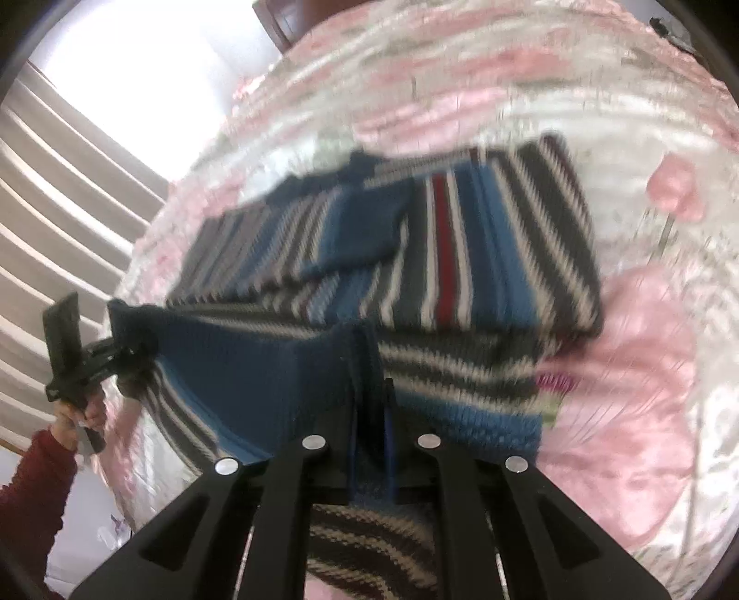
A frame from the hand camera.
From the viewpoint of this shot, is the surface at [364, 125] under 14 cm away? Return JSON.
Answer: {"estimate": false}
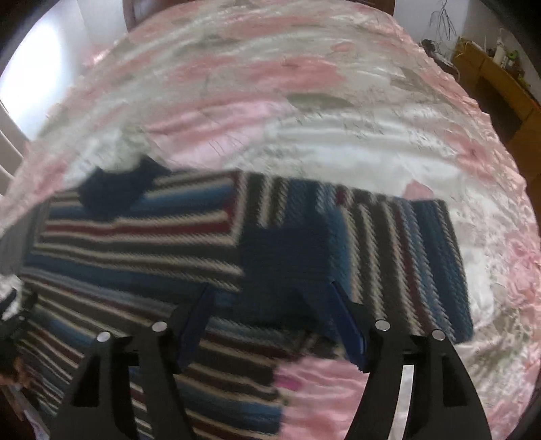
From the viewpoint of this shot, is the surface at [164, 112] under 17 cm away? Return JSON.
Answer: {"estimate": false}
